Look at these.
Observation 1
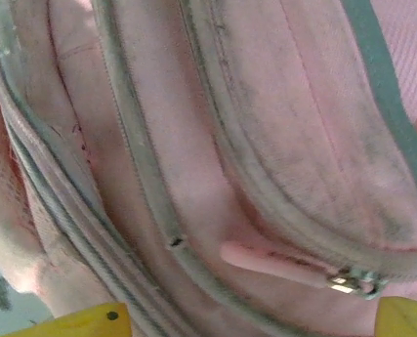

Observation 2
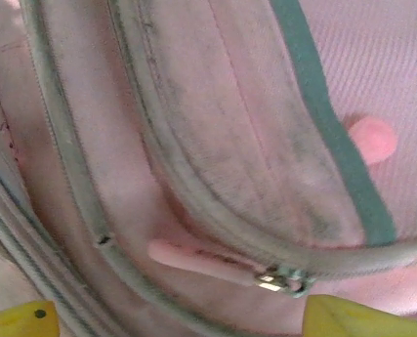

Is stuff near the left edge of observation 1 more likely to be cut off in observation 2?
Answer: Yes.
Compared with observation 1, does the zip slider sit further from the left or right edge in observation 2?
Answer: Right.
